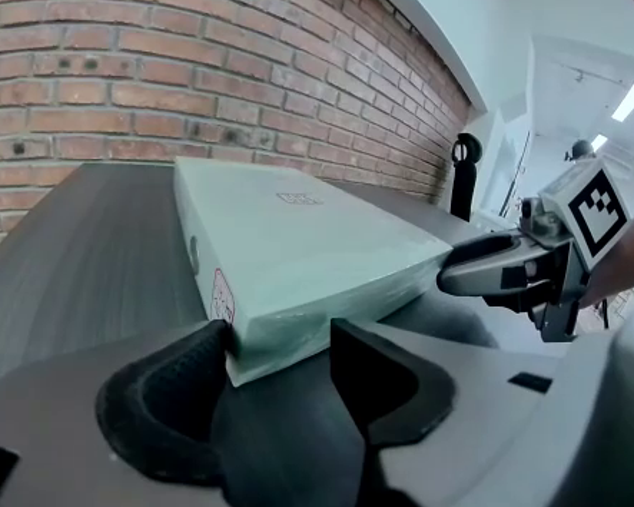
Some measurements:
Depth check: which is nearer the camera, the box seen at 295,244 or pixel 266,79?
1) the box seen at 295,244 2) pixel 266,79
1) the box seen at 295,244
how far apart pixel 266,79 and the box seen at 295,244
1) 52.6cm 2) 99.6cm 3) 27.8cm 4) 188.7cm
1) 52.6cm
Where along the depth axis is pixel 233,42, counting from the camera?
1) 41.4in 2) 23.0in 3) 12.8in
3) 12.8in
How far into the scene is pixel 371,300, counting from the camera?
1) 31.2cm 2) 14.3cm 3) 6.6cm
2) 14.3cm
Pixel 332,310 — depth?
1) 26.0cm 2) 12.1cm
2) 12.1cm
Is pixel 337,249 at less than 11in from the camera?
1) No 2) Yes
2) Yes
